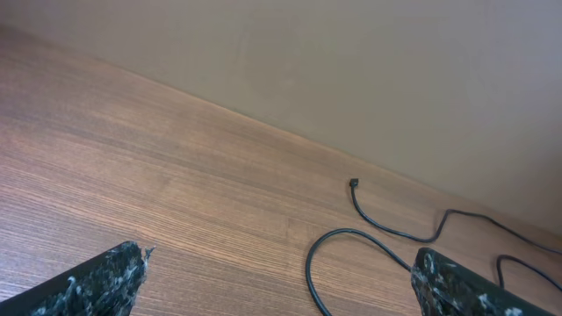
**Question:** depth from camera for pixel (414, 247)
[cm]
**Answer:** 45.2

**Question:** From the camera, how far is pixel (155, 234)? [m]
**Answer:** 0.285

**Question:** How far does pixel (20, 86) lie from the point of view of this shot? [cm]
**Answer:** 39.5

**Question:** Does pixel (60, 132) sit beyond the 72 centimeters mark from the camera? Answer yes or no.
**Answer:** no

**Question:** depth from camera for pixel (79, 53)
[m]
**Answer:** 0.549

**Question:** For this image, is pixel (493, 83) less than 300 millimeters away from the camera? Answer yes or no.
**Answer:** no

